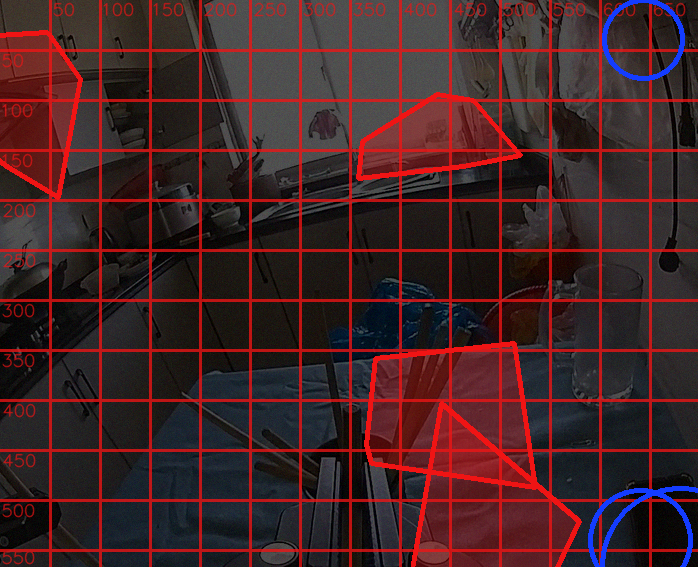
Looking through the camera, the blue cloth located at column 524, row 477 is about 35.6cm away.
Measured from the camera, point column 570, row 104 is 56.0cm away.
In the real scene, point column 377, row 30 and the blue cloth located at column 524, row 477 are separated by 196.3cm, point to point.
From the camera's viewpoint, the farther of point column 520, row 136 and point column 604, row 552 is point column 520, row 136.
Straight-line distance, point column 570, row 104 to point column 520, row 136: 114.8cm.
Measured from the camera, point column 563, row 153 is 89.0cm away.
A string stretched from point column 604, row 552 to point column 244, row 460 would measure 42.0cm.
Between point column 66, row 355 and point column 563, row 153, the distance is 142.2cm.
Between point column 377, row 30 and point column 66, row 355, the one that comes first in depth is point column 66, row 355.
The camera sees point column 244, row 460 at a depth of 48.1cm.
